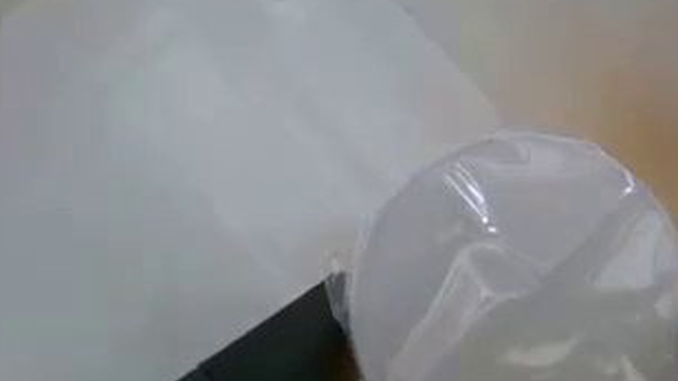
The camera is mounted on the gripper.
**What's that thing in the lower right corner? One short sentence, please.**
It's a pale, shiny object that looks covered in clear plastic, though I can't tell exactly what it is.

**please estimate depth for the point at (525, 368)**
8.5 centimetres

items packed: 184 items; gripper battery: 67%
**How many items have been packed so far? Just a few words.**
184 items

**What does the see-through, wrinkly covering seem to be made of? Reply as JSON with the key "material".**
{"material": "plastic"}

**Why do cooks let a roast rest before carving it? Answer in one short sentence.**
Resting helps the meat hold on to its juices when it's cut.

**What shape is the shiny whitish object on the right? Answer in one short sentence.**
It looks round, though part of it is cut off by the edge of the photo.

**What depth does the camera see pixel (654, 349) at?**
8.3 centimetres

